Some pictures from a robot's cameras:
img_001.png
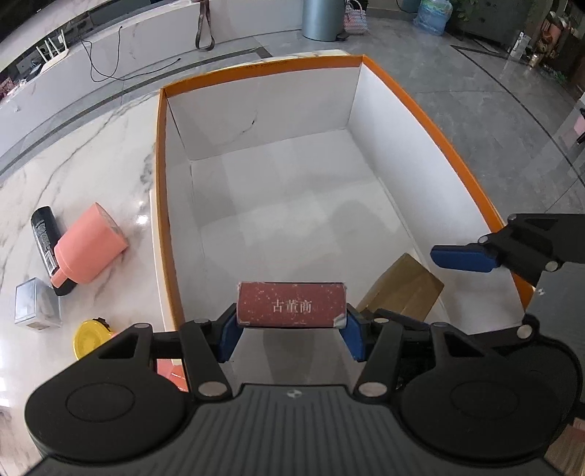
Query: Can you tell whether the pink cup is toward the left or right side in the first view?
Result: left
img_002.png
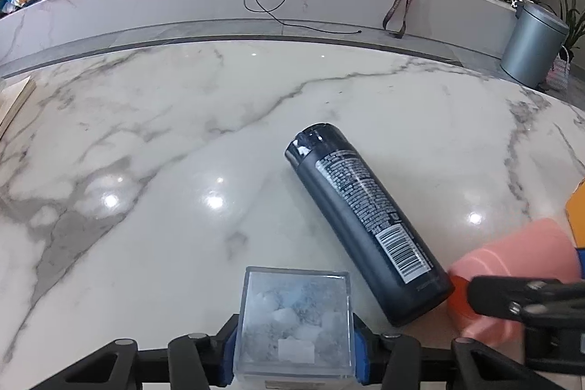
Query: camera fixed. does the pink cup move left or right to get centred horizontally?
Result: left
